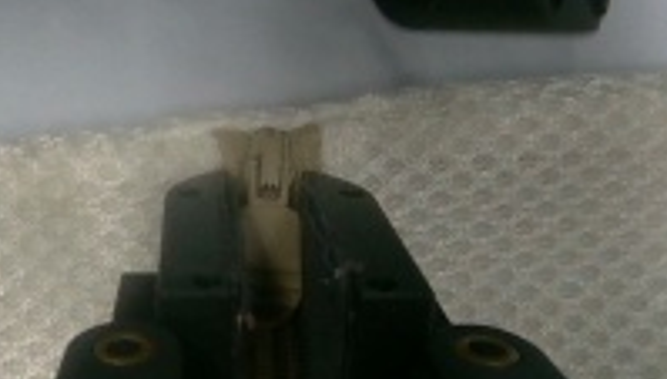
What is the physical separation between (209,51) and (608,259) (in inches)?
2.76

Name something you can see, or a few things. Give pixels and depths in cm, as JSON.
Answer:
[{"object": "zipper", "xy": [269, 306], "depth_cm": 8.6}]

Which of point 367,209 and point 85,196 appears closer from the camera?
point 367,209

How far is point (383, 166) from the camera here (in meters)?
0.12

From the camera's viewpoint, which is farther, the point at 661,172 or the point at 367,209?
the point at 661,172

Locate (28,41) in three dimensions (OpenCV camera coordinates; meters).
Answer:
(-0.050, -0.025, 0.115)

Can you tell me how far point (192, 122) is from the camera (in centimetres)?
11.3

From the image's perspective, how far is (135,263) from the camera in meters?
0.11

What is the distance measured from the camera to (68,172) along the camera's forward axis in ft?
0.35

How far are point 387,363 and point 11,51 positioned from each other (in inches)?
3.31

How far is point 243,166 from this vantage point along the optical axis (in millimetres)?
101

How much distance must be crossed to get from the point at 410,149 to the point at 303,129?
0.057ft

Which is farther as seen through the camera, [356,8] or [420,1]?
[356,8]

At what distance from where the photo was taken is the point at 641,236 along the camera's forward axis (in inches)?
4.82

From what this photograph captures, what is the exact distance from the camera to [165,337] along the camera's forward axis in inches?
2.44

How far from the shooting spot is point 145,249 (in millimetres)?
107

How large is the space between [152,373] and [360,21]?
81mm

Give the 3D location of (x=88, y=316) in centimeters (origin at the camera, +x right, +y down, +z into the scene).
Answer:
(-3.7, 1.9, 10.5)
